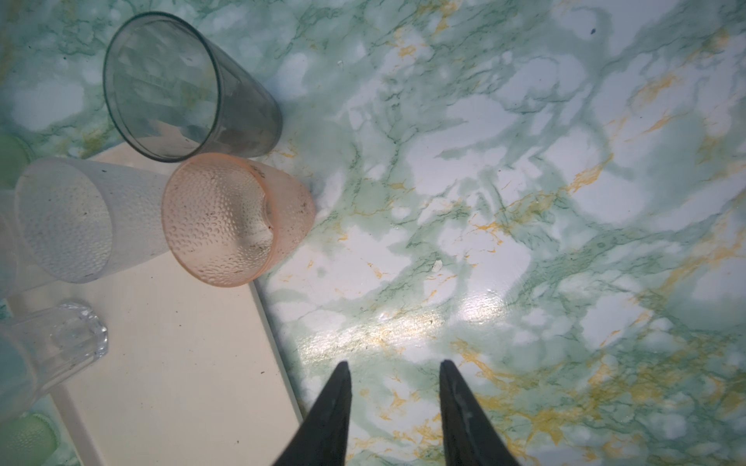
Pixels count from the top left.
fingertips to the frosted tumbler at (229, 245) along approach axis	10.5 cm
the frosted tumbler at (229, 245) lateral offset	Left by 11.8 cm
